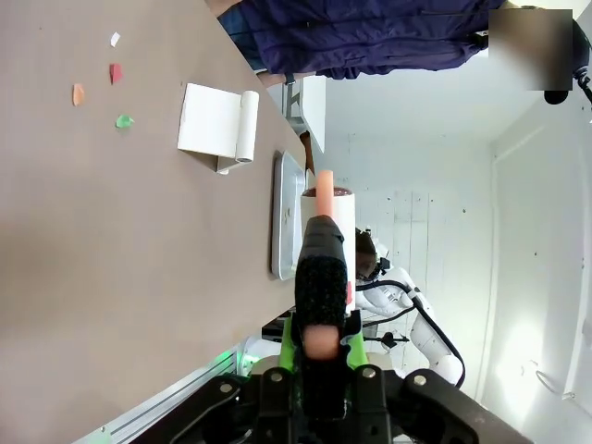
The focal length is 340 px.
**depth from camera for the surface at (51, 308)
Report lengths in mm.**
233 millimeters.

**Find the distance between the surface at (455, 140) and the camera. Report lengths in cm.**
353.0 centimeters.

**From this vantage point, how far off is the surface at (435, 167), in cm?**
362.8 centimeters.

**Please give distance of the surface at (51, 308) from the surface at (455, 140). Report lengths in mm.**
4047 millimeters.

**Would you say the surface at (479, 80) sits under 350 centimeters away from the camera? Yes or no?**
Yes.

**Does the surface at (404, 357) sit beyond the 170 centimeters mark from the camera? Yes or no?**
Yes.

